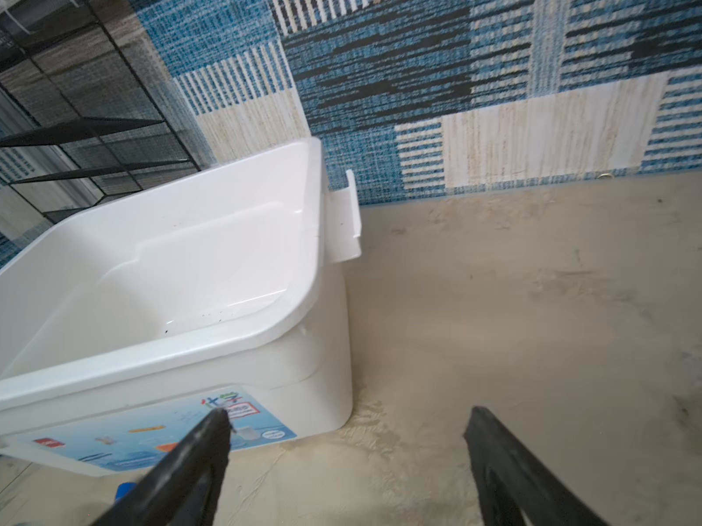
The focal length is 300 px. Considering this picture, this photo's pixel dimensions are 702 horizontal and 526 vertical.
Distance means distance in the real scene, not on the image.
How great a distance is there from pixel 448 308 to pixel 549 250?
0.447 feet

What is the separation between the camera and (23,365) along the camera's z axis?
0.272 m

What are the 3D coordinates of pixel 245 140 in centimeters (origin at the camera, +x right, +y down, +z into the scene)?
(-19.3, -21.0, 53.8)

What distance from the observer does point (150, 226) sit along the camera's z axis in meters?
0.356

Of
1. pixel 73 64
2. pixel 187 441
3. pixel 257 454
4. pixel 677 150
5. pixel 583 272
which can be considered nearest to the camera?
pixel 187 441

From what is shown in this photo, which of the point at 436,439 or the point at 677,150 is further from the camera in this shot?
the point at 677,150

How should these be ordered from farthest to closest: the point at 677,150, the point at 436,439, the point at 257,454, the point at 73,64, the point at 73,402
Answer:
the point at 73,64
the point at 677,150
the point at 257,454
the point at 436,439
the point at 73,402

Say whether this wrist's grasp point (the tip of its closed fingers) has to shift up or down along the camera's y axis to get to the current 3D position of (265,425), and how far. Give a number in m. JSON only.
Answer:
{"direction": "down", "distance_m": 0.073}

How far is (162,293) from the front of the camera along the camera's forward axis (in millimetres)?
408

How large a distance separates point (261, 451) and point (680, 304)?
1.286 feet

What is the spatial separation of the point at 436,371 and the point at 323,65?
0.412 m

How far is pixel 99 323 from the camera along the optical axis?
1.125 feet

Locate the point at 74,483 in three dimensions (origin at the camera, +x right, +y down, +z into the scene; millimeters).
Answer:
(-280, 209, 300)

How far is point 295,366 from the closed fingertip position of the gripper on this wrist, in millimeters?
95

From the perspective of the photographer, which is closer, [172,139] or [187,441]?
[187,441]

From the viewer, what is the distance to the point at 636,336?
25.3cm

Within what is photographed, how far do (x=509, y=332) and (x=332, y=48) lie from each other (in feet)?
1.337

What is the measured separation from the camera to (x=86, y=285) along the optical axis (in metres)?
0.342

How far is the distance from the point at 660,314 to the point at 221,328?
1.158ft

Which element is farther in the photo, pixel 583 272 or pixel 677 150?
pixel 677 150

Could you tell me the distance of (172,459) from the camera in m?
0.072

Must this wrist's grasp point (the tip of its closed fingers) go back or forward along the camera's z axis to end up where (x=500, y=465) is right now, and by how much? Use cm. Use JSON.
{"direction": "back", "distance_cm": 1.8}

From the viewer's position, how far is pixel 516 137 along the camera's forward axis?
424 millimetres

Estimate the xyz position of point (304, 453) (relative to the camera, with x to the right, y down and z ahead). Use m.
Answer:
(-0.041, 0.156, 0.261)

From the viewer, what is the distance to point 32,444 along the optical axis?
0.757 feet

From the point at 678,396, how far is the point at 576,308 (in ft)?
0.283

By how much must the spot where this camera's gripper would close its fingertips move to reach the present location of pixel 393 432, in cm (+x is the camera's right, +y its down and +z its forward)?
(3.8, 8.5, 15.8)
